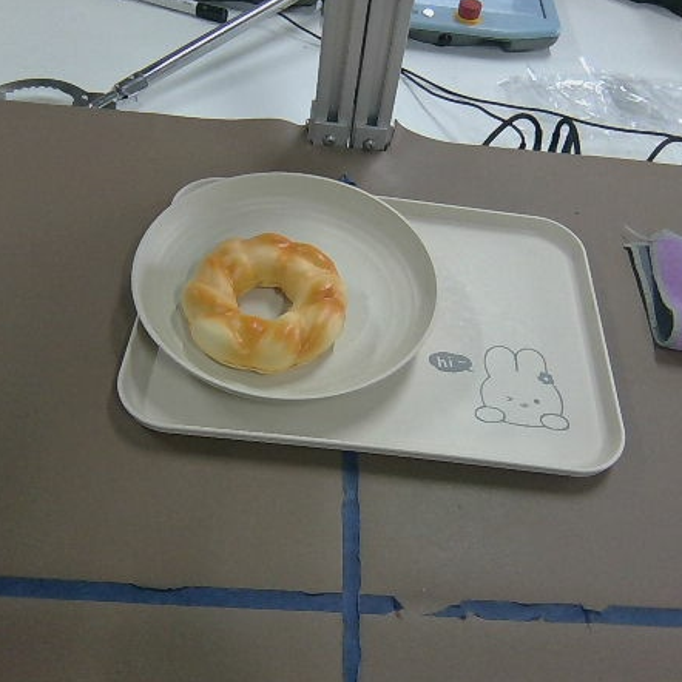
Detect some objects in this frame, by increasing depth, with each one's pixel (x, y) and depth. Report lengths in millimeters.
- ring-shaped bread: [307, 276]; 460 mm
- white rectangular tray: [513, 369]; 473 mm
- white round plate: [388, 270]; 505 mm

